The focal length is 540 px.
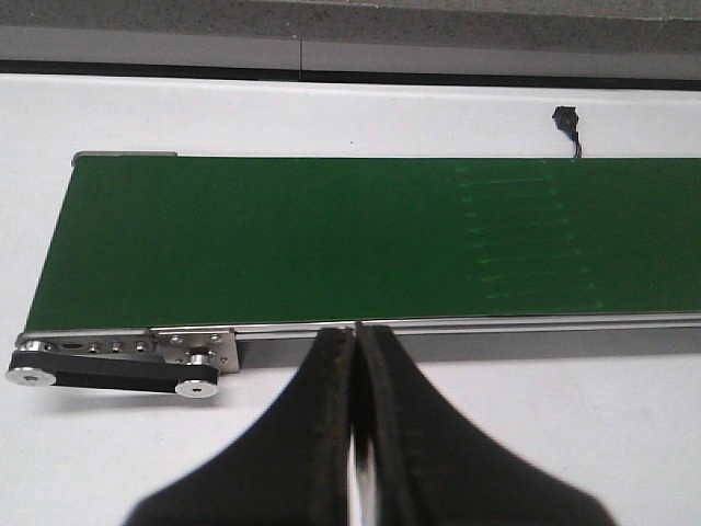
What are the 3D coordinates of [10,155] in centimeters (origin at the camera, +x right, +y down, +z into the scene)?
(-31.6, -7.7, 50.2)

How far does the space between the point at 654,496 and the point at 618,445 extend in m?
0.038

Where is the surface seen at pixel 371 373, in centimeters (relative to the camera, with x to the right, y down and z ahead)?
(0.4, 2.4, 9.7)

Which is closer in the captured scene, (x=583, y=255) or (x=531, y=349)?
(x=583, y=255)

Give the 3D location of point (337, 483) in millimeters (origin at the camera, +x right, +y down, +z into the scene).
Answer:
(-2, 30, 66)

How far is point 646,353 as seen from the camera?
0.433 m

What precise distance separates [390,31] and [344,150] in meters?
0.129

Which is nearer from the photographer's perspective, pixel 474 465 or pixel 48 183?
pixel 474 465

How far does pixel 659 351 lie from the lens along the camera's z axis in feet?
1.426

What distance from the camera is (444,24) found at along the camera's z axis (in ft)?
1.762

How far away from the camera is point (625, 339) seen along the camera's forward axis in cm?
43.9

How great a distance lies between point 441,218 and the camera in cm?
40.8

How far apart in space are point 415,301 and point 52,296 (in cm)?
23.6

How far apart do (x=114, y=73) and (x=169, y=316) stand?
1.159 feet

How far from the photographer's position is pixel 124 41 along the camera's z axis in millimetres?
555

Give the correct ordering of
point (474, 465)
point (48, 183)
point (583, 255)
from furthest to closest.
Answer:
point (48, 183), point (583, 255), point (474, 465)

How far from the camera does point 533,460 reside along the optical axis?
37.7cm

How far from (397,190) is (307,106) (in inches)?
7.97

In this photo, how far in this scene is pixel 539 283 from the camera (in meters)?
0.379

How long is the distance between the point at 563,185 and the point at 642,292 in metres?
0.103

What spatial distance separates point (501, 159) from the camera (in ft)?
1.470

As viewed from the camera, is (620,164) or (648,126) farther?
(648,126)

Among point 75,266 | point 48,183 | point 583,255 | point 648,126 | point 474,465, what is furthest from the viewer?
point 648,126
